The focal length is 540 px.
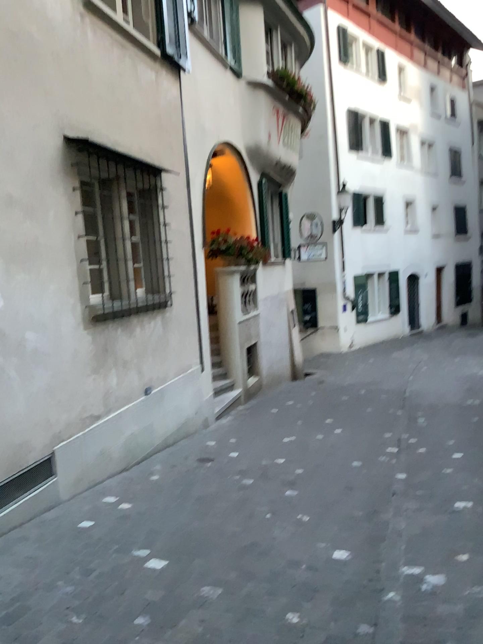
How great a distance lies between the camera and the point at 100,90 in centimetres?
472

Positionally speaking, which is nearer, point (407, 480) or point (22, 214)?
point (22, 214)

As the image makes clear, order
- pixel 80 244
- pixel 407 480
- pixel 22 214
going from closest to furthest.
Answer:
pixel 22 214
pixel 80 244
pixel 407 480

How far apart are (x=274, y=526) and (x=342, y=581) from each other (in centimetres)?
82

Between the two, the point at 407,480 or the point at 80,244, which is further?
the point at 407,480

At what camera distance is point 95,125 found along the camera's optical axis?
4.62 meters

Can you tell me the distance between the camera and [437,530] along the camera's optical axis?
11.5 feet

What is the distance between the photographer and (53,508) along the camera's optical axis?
152 inches

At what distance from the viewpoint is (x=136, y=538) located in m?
3.35

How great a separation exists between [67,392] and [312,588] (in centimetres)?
235

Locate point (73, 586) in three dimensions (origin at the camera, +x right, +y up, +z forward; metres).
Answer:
(-0.85, -1.38, 2.73)

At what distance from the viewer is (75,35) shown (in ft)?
14.6

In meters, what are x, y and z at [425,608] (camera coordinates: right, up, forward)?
(0.88, -1.39, 2.54)

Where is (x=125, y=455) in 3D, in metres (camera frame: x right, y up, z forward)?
(-1.05, -1.29, 4.93)

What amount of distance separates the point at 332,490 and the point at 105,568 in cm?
207

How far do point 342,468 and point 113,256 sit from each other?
284 centimetres

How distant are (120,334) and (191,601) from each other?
279 cm

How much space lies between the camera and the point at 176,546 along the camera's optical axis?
324cm

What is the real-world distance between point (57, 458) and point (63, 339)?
88cm

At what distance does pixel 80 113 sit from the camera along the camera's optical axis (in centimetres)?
442

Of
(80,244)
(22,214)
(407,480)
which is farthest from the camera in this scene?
(407,480)

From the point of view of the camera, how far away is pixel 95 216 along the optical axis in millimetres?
4547
